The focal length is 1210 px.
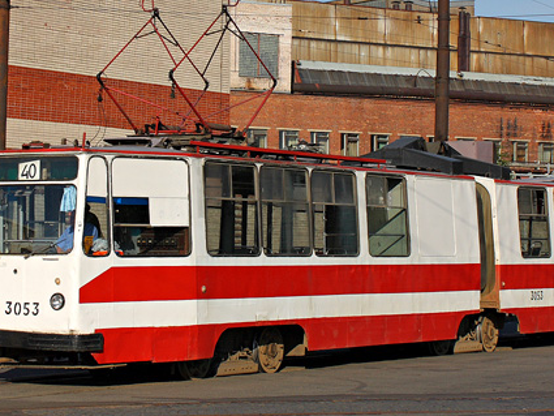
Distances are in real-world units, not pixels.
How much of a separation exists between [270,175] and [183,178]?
1.75 meters

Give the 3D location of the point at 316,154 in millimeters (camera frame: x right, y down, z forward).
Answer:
(577, -791, 17788)

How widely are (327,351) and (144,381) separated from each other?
252 inches

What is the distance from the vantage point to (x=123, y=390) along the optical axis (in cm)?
1519

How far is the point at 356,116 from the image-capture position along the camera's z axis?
60187 millimetres

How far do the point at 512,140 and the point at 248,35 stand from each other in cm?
1686

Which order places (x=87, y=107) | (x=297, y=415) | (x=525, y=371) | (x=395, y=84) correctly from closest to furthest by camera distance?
(x=297, y=415) → (x=525, y=371) → (x=87, y=107) → (x=395, y=84)

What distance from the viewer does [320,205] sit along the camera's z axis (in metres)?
18.0

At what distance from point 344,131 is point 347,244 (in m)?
41.4

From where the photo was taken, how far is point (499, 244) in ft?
71.9

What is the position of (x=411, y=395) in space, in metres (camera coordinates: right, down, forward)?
(1.65, 2.30, 15.01)

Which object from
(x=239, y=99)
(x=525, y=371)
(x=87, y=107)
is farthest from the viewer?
(x=239, y=99)

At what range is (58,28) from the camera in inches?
1457

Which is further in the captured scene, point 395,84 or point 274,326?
point 395,84

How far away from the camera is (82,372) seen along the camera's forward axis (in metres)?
17.8

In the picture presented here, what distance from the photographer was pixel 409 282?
64.9 feet

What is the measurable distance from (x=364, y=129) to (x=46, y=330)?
152 ft

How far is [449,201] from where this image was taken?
68.4ft

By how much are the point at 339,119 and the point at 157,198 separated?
4452cm

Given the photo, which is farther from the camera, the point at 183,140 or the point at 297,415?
the point at 183,140

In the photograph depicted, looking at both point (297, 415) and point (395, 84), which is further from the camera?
point (395, 84)

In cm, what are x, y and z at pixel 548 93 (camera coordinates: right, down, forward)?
(1551, -656, 6870)

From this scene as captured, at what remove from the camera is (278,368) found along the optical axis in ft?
57.7
